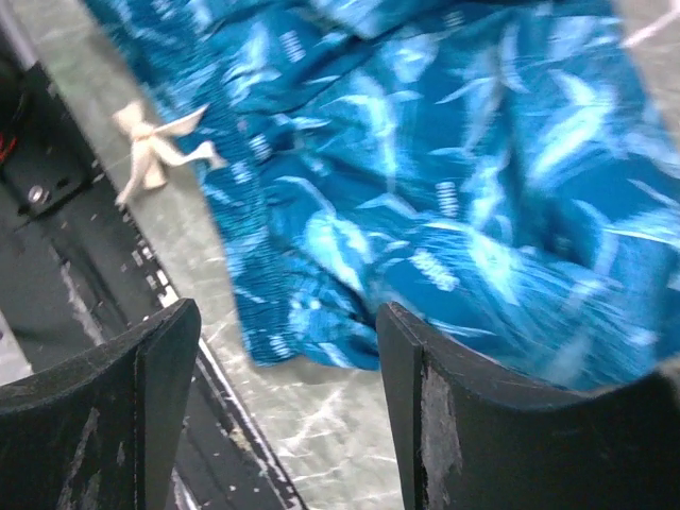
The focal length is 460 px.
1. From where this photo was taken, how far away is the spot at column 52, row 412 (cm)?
Roughly 5.9 centimetres.
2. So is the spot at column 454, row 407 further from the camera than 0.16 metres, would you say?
no
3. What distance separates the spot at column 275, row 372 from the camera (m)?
Close to 0.314 metres.
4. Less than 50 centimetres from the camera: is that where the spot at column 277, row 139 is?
yes
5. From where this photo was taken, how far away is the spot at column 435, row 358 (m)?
The depth is 0.093 metres.
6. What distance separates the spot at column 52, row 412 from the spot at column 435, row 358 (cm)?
I get 6.6 centimetres.
